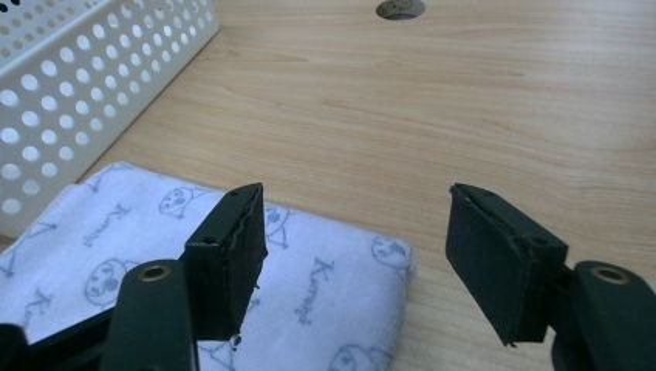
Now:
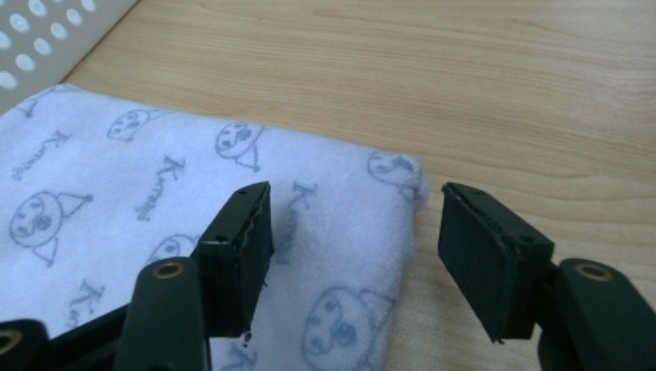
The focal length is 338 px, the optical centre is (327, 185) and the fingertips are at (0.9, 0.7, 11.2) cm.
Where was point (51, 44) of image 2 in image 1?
[103, 121]
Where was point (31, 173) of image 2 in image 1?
[100, 242]
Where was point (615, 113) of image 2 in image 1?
[559, 203]
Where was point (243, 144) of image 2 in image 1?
[274, 225]
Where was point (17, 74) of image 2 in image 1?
[75, 148]
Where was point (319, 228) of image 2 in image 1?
[337, 297]
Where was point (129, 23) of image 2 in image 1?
[164, 101]
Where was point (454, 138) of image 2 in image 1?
[437, 219]
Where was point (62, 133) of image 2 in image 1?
[123, 207]
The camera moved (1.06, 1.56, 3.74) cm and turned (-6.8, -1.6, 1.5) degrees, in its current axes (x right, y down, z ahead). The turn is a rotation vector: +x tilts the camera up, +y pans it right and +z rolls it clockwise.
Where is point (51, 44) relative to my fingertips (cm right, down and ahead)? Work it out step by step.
Match in image 1: (103, 121)
Lens distortion: small
Corrected for the turn = (103, 121) rotated by (6.8, 1.6, -1.5) degrees = (108, 86)
Parallax in x = 108 - 51 = 57 px
Pixels from centre = 108 - 327 = -219 px
Depth = (focal length * move right - pixels from centre * move ahead) / parallax = (338 * 1.06 - (-219) * 3.74) / 57 = (358.28 - (-819.06)) / 57 = 1177.34 / 57 = 20.7 cm
Right of the camera ~ -17.1 cm
Down from the camera ~ -8.8 cm
Offset = (right, down, depth) - fingertips = (-17.1, -8.8, 20.7) - (0.9, 0.7, 11.2) = (-18.0, -9.5, 9.5) cm
Is that point where the fingertips would close? no
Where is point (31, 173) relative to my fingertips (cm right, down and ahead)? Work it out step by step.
Match in image 1: (100, 242)
Lens distortion: small
Corrected for the turn = (100, 242) rotated by (6.8, 1.6, -1.5) degrees = (117, 206)
Parallax in x = 117 - 31 = 86 px
Pixels from centre = 117 - 327 = -210 px
Depth = (focal length * move right - pixels from centre * move ahead) / parallax = (338 * 1.06 - (-210) * 3.74) / 86 = (358.28 - (-785.4)) / 86 = 1143.68 / 86 = 13.3 cm
Right of the camera ~ -11.8 cm
Down from the camera ~ -0.4 cm
Offset = (right, down, depth) - fingertips = (-11.8, -0.4, 13.3) - (0.9, 0.7, 11.2) = (-12.7, -1.1, 2.1) cm
Is that point where the fingertips would close? no
